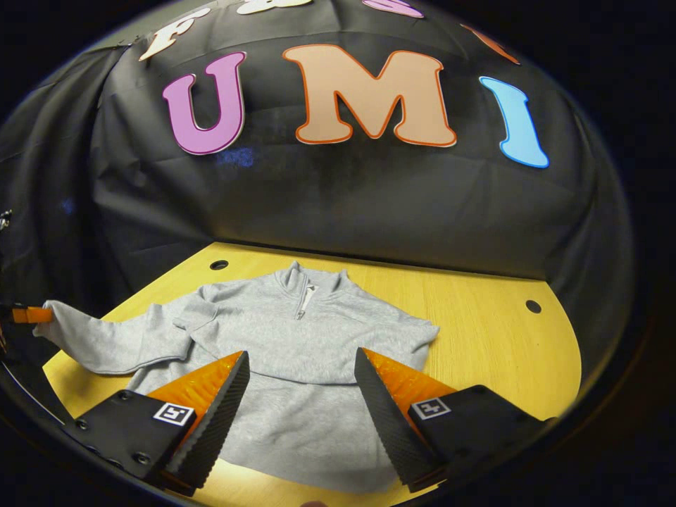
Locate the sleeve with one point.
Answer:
[107,341]

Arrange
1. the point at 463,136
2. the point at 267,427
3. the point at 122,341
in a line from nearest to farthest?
the point at 267,427, the point at 122,341, the point at 463,136

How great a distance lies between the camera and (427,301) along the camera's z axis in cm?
43.9

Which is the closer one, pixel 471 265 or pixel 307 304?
pixel 307 304

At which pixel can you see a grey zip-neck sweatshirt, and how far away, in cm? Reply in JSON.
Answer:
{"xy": [297, 332], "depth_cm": 34.0}

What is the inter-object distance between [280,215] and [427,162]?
1.281ft

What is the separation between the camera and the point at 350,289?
44.5 centimetres

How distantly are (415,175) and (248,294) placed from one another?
470 mm

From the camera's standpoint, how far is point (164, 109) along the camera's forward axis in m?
0.354

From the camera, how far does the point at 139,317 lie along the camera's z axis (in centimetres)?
30.7

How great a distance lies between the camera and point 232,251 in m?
0.649

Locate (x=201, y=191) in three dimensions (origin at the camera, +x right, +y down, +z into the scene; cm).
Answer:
(-38.1, -20.9, 53.7)

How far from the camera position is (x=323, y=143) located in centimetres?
44.7

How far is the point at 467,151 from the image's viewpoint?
1.316ft

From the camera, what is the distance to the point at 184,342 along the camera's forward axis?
273 millimetres

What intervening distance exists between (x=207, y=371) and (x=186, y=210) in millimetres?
661

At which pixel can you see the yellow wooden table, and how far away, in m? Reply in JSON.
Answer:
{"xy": [481, 338], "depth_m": 0.325}

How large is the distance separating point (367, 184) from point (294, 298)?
323mm

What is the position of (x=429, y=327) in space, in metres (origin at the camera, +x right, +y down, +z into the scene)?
(0.152, 0.132, 0.327)

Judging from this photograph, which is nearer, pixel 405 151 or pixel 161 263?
pixel 405 151
